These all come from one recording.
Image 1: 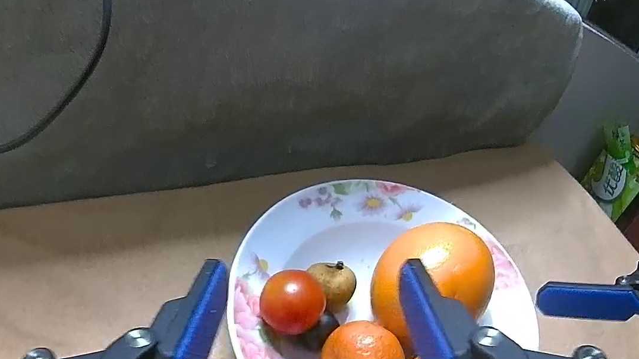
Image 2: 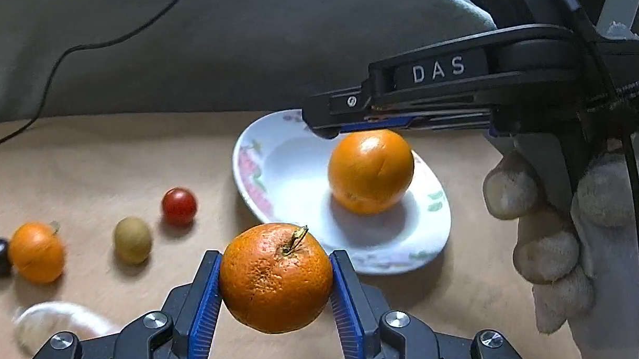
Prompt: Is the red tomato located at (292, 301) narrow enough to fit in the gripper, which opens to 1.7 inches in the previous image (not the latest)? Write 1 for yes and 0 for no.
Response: 1

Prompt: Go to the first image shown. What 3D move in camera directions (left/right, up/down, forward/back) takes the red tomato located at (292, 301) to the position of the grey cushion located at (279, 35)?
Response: left by 0.4 inches; up by 5.2 inches; forward by 1.8 inches

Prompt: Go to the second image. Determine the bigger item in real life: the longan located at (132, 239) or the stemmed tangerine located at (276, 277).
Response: the stemmed tangerine

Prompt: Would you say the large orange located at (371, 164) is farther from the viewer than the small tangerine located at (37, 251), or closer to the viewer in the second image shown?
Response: farther

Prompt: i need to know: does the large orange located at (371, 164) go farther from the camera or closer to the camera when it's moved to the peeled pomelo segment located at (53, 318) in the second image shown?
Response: closer

